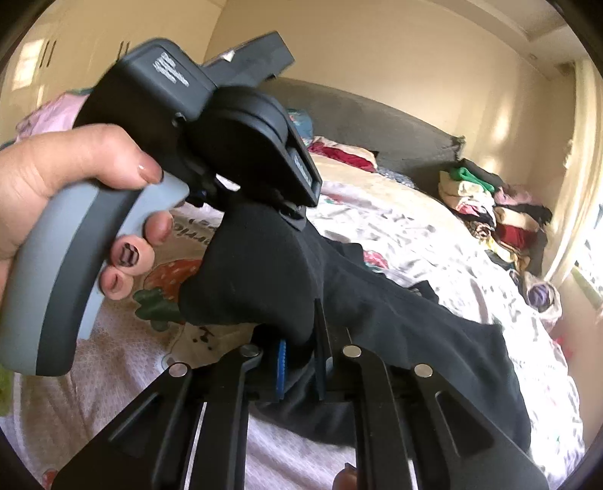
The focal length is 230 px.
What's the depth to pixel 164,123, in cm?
Maybe 6.9 cm.
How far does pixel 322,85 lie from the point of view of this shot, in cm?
The depth is 183.5 cm.
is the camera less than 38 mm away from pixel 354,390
No
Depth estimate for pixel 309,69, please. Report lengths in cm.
About 182.5 cm.
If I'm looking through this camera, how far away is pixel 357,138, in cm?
Roughly 177.2 cm.
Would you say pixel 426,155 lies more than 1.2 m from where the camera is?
Yes
